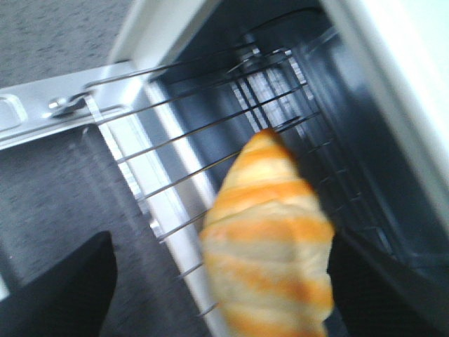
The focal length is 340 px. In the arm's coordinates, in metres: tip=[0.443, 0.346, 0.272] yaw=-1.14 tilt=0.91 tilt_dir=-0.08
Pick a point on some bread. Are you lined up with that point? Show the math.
Bread: at (267, 234)
Where the gripper would land if lowered straight down: (115, 284)
Error right in the picture ≈ 0.038 m
Error up in the picture ≈ 0.014 m
Picture right, in the arm's axes = (cos(yaw), sin(yaw)) = (cos(-1.14), sin(-1.14)) = (0.418, -0.909)
Picture up, in the arm's axes = (-sin(yaw), cos(yaw)) = (0.909, 0.418)
Move = error right * picture right + error up * picture up = 0.038 * (0.418, -0.909) + 0.014 * (0.909, 0.418) = (0.029, -0.029) m
New position = tip + move = (0.443, 0.346) + (0.029, -0.029) = (0.472, 0.317) m
Distance to move = sqrt(0.029^2 + (-0.029)^2) = 0.041 m
Lined up (within 0.02 m)? 0.041 >= 0.02, so no
